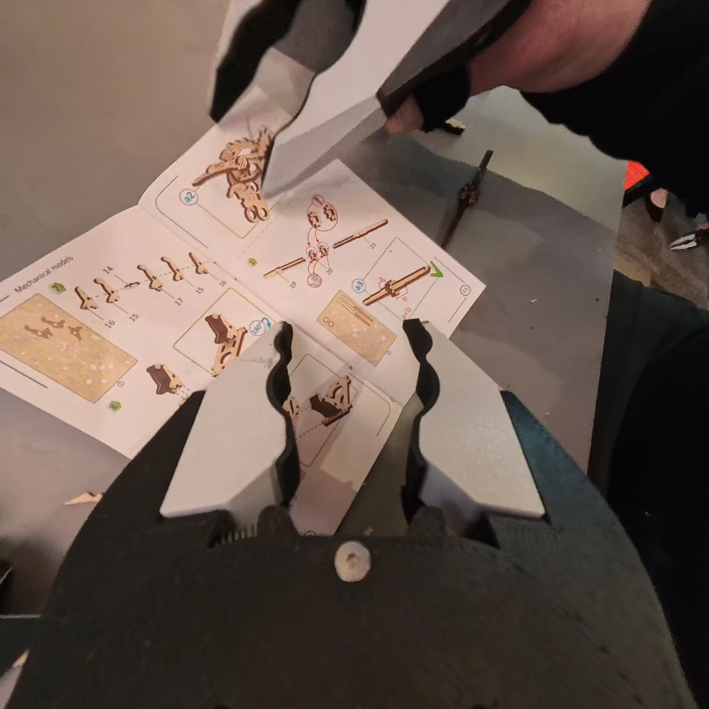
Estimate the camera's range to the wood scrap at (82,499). 115 millimetres.
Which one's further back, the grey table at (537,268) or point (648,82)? The grey table at (537,268).
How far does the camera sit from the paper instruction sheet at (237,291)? 148 millimetres.
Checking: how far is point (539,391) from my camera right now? 205 millimetres.
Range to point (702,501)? 189 millimetres.
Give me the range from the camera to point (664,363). 251 millimetres.
